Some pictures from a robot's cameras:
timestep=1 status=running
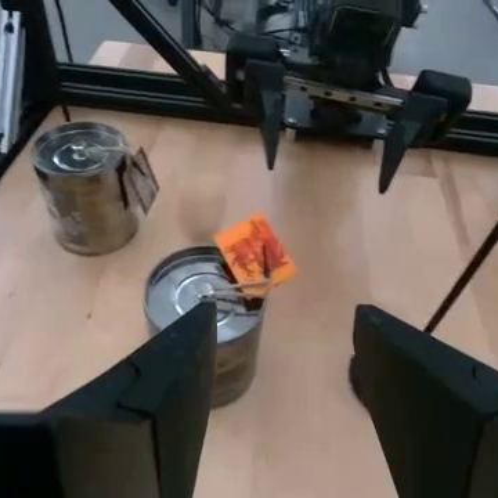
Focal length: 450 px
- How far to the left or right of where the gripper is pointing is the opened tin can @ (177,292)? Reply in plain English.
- The sideways correction needed to align the end effector with the opened tin can @ (177,292) is 54 mm left.
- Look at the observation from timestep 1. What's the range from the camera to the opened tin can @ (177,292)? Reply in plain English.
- The z-distance from the camera to the opened tin can @ (177,292) is 274 mm.
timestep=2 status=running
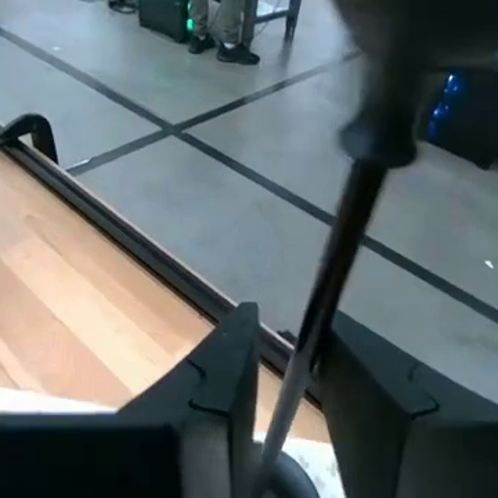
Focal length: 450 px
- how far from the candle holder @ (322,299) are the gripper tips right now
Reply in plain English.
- The candle holder @ (322,299) is located 22 mm from the end effector's fingertips.
